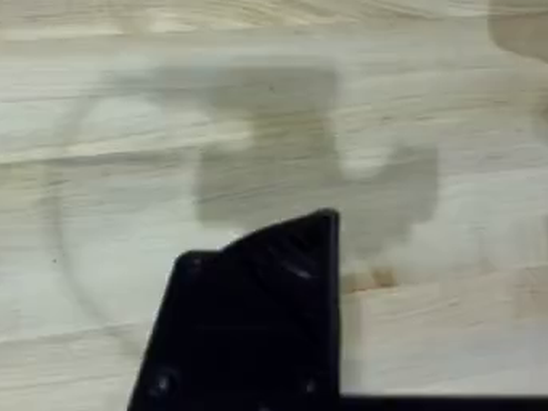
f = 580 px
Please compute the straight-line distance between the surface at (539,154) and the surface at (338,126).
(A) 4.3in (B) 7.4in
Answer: B
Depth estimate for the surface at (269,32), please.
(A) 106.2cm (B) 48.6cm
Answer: B
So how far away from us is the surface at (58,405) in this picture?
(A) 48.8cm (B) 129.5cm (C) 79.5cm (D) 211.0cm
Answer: A
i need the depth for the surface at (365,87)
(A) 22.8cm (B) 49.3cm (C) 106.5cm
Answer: B
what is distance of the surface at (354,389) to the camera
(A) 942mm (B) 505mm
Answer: B
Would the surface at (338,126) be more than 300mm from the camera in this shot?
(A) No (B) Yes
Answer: B
